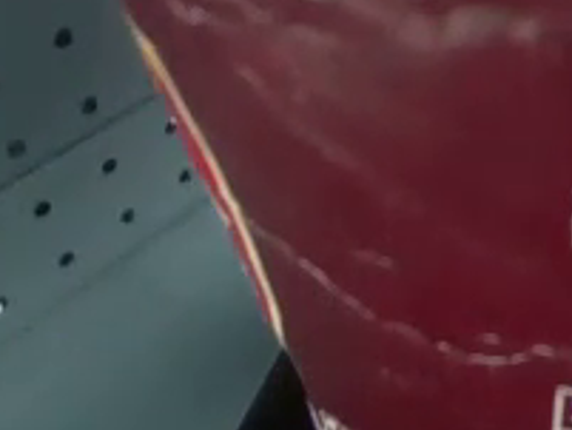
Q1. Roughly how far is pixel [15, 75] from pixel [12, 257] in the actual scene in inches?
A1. 2.3 in

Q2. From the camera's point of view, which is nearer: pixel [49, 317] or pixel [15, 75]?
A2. Pixel [15, 75]

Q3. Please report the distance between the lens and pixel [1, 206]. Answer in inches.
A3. 11.6 in

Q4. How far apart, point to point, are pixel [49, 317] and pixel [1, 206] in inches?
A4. 1.8 in

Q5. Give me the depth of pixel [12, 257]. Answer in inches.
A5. 12.1 in

